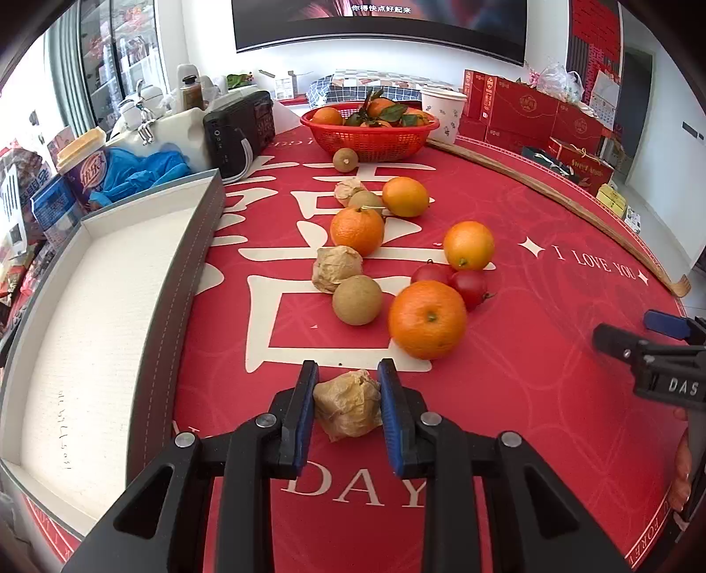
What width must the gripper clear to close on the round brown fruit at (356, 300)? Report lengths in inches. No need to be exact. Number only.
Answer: 1
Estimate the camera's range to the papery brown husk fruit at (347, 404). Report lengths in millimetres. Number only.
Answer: 96
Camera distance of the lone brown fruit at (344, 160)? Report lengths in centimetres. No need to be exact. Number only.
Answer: 25
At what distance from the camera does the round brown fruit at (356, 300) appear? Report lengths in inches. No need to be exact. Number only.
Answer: 5
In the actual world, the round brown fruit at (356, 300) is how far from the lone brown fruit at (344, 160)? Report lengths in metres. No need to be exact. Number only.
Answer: 0.18
